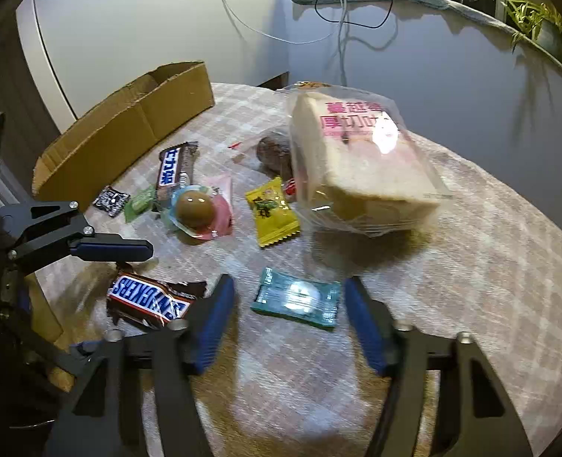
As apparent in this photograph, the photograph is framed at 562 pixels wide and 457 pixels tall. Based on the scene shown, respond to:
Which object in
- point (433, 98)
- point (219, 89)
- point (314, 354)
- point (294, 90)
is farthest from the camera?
point (433, 98)

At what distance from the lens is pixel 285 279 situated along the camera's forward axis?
12.7cm

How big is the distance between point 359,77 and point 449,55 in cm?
27.3

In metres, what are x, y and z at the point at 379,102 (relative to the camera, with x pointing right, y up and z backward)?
(0.069, 0.088, -0.133)

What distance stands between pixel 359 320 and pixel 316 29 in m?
0.719

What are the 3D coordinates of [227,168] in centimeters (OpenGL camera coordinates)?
(-4.7, 5.2, -19.3)

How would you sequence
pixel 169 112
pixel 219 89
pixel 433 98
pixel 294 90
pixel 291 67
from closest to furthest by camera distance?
pixel 294 90 → pixel 169 112 → pixel 219 89 → pixel 433 98 → pixel 291 67

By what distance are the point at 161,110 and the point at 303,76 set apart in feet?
1.954

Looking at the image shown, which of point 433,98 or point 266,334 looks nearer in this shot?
point 266,334

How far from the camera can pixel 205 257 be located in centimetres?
14.6

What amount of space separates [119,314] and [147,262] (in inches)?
1.81

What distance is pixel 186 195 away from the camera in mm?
148

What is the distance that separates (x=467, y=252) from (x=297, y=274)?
12.2 cm

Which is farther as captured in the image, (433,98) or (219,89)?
(433,98)

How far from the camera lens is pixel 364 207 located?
0.100 meters

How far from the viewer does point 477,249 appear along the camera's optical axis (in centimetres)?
12.1

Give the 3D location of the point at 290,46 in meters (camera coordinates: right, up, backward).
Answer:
(0.025, 0.580, -0.568)

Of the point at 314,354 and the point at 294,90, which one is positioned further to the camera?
the point at 294,90

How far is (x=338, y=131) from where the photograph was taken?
11.4cm

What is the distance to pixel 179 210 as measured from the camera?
0.146m

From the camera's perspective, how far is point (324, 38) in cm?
48.2

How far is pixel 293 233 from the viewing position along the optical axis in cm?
14.3

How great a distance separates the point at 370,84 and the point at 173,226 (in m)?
0.626
